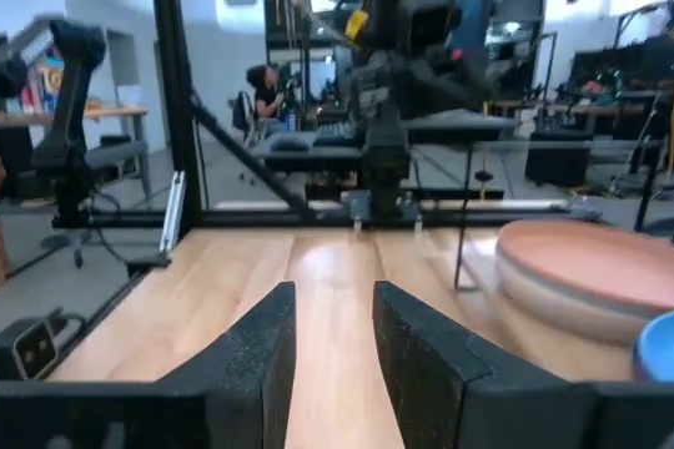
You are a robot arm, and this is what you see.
For the TCP to aim directly at the blue plate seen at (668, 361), the required in-plane correction is 0.218 metres to the right and 0.111 metres down.
Along where the gripper points, the separation between its tips and the blue plate is 0.111 metres.
